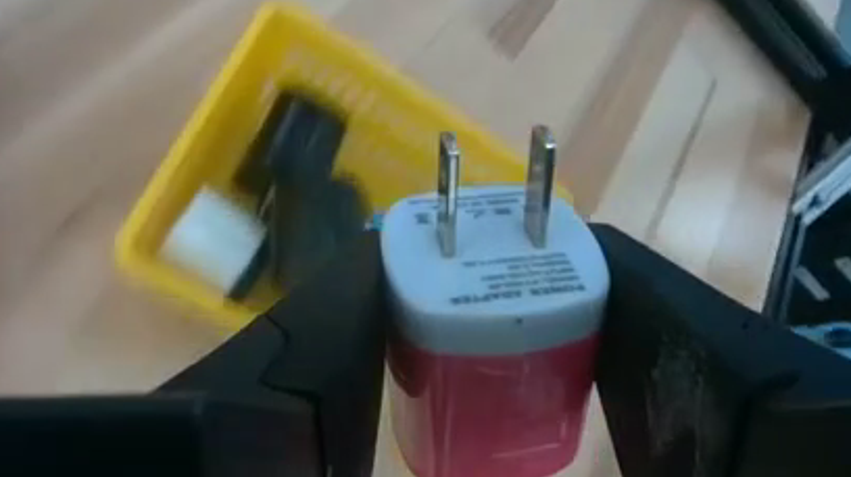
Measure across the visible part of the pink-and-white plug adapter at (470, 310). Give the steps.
True span ≈ 2.8 cm
Endpoints: (393, 315), (604, 302)
Span in pixels = √((604 − 393)² + (315 − 302)²) = 211 px
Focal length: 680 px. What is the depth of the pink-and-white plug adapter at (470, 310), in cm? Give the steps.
Distance = focal length × true span / span in pixels = 680 × 2.8 / 211 = 9.0 cm
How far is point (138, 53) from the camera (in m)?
0.277
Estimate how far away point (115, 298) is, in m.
0.241
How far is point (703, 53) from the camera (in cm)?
50.1
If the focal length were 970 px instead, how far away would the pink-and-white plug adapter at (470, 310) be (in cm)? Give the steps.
Distance = focal length × true span / span in pixels = 970 × 2.8 / 211 = 12.9 cm
